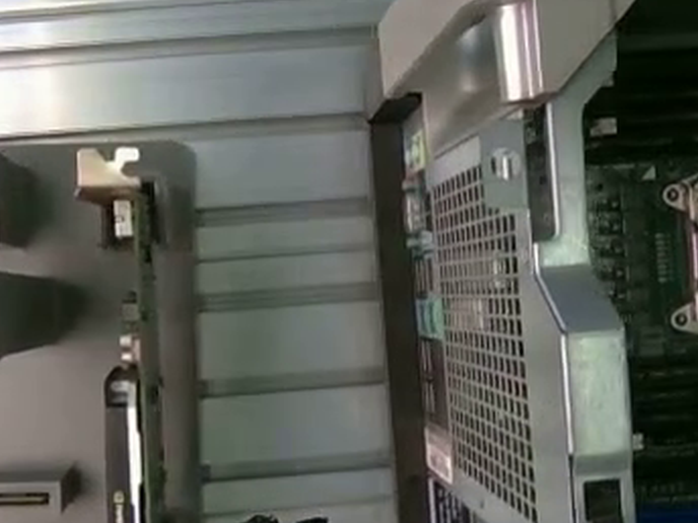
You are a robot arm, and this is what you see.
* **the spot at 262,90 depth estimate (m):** 0.374
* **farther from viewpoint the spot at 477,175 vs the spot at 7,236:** spot at 7,236
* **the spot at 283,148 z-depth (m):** 0.375
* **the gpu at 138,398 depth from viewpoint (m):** 0.281
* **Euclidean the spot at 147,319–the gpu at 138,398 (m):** 0.030
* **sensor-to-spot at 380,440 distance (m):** 0.376
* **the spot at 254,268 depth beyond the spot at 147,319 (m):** 0.081
